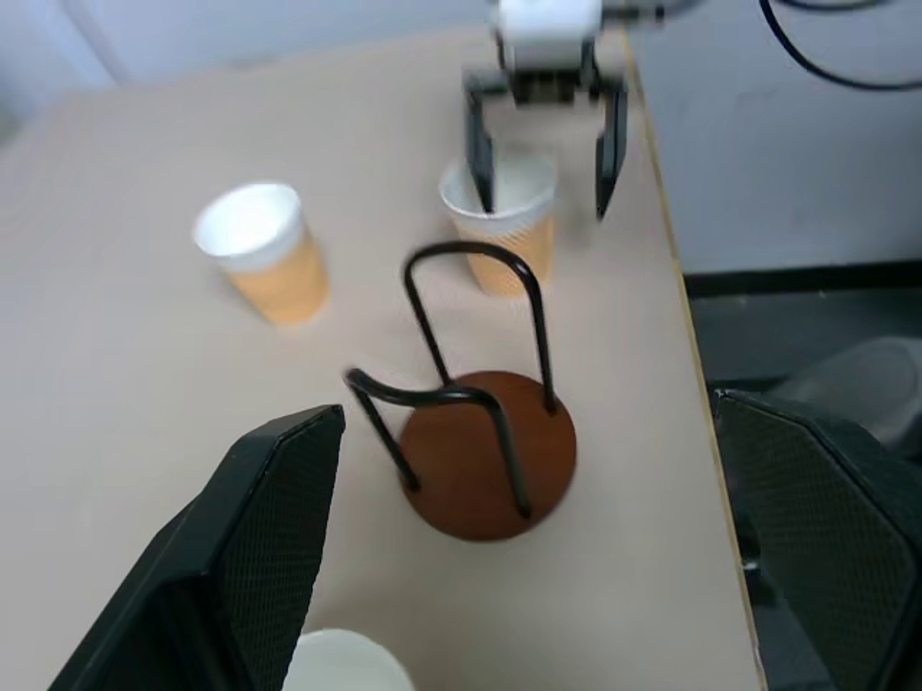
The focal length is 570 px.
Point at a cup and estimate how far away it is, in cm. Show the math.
Location: (270, 272)
Edges: (224, 195), (323, 303)
Size in pixels = √((323 − 224)² + (303 − 195)²) = 147 px
Physical size ≈ 9.8 cm
Distance = focal length × physical size ÷ size in pixels = 570 × 9.8 ÷ 147 = 38.0 cm
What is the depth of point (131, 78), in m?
0.836
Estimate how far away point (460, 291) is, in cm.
39.1
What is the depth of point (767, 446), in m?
0.087
